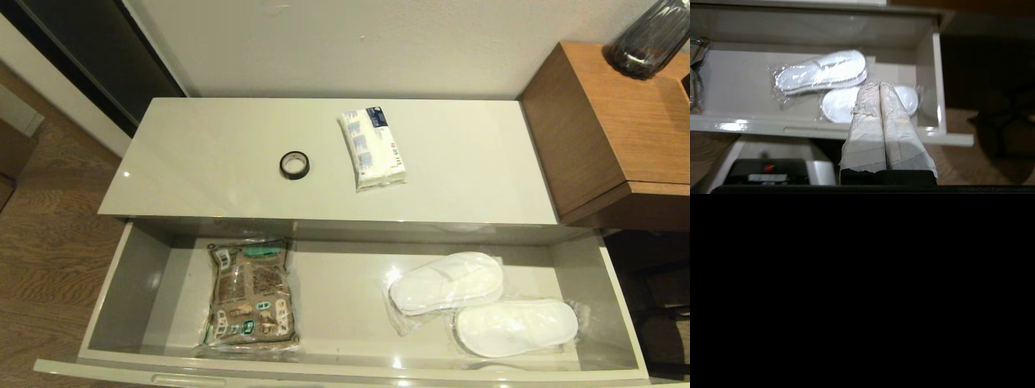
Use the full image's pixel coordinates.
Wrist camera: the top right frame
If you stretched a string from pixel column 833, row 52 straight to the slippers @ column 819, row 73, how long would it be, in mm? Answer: 100 millimetres
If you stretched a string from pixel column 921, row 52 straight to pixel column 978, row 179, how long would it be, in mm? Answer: 710 millimetres
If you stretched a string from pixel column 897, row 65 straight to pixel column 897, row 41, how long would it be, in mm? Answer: 73 millimetres
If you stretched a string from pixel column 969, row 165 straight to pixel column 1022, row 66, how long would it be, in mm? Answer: 640 millimetres
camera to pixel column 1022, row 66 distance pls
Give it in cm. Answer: 92.9 centimetres
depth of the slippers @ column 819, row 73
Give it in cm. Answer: 48.6 centimetres
